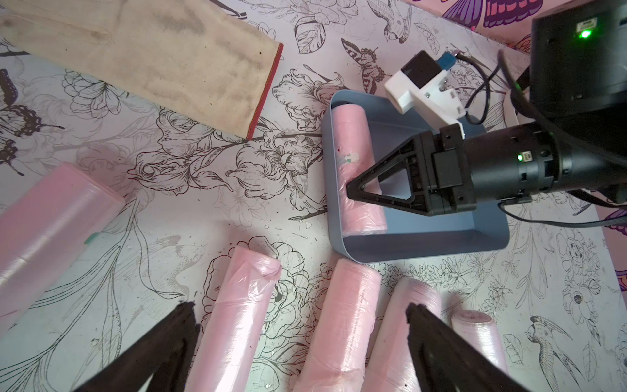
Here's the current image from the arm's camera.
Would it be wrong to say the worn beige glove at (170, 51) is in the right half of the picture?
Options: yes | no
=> yes
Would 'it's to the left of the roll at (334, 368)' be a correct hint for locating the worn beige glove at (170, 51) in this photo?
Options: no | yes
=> yes
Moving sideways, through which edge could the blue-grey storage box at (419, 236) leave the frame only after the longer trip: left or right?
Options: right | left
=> left
